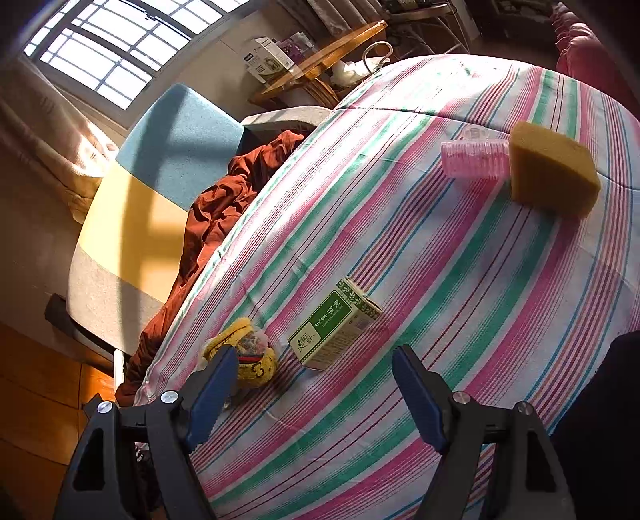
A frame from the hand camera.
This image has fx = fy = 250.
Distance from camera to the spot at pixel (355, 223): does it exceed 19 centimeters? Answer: Yes
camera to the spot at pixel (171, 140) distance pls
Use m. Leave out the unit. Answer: 0.662
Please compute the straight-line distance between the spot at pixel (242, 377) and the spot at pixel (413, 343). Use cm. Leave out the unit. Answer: 14.4
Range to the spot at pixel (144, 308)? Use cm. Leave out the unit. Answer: 86.3
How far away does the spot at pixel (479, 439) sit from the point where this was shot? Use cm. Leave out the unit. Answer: 4.9
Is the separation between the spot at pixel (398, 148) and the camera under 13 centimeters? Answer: No
